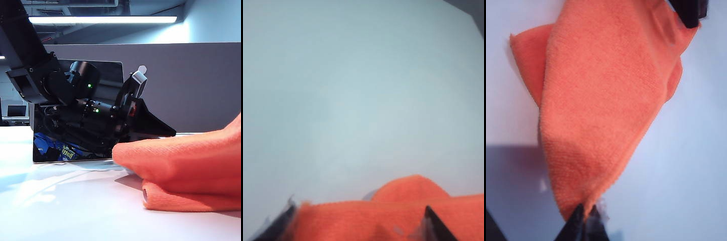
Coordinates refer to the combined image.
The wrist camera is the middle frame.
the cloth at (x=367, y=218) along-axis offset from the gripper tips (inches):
1
